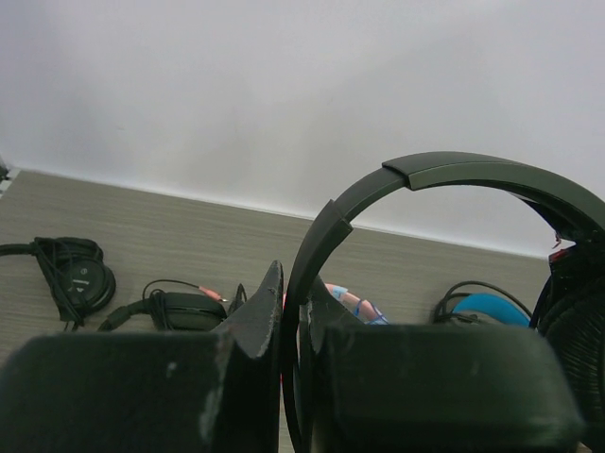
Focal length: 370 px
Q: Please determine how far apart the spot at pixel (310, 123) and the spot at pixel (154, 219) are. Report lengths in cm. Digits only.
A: 29.6
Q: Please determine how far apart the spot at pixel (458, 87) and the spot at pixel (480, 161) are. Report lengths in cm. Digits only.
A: 47.7
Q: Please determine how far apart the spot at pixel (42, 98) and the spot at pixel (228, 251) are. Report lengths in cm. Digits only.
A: 34.2
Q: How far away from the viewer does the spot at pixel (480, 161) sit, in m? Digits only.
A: 0.097
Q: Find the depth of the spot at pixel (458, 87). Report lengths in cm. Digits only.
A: 50.7
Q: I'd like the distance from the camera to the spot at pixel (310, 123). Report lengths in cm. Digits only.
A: 55.1
